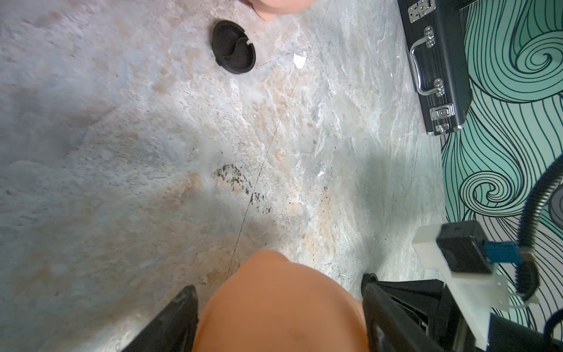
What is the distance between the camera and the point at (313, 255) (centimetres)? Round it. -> Somewhere near 20 cm.
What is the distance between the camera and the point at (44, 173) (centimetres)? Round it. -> Somewhere near 9 cm.
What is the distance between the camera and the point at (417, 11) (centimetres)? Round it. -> Somewhere near 38 cm.
